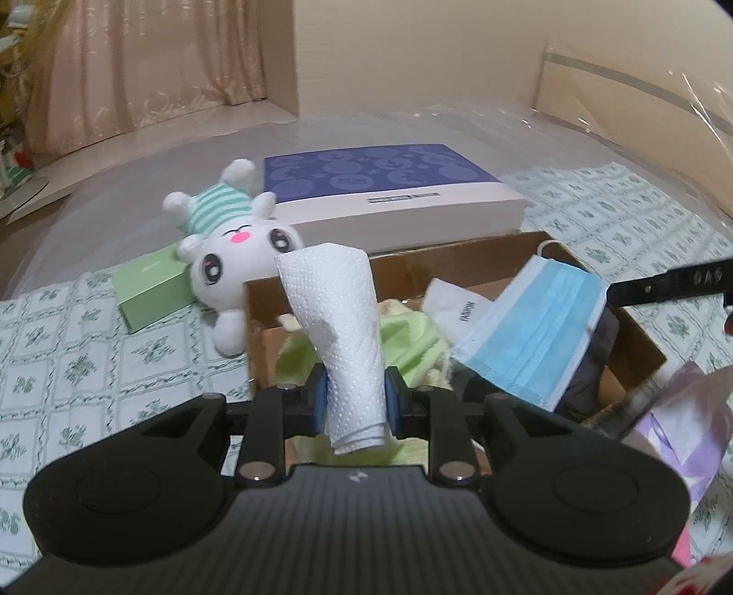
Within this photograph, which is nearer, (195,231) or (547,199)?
(195,231)

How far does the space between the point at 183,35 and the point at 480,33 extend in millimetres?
1426

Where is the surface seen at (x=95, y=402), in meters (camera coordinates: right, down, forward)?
(-0.257, 0.112, 0.250)

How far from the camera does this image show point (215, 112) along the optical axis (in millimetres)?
1380

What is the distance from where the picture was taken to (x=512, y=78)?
1.280 meters

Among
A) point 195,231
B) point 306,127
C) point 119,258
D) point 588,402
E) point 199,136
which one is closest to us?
point 588,402

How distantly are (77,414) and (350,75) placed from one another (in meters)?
1.228

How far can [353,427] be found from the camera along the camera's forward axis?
12.3 centimetres

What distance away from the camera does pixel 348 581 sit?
0.035 meters

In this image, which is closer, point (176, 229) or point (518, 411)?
point (518, 411)

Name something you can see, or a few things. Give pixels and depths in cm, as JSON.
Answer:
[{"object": "cardboard box", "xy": [641, 348], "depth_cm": 23.4}, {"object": "blue mask", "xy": [531, 332], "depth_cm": 24.9}, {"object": "paper towel", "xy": [341, 329], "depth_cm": 14.1}]

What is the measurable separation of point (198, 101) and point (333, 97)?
3.001ft

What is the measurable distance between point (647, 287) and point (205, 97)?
1938 mm

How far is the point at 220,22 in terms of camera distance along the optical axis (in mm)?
1210

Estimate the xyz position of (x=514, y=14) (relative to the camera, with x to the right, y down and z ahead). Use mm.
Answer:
(724, -1263, 1061)

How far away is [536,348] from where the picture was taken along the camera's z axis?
0.238 m

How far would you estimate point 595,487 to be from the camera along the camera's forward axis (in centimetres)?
4.5

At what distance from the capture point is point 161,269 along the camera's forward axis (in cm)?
34.4
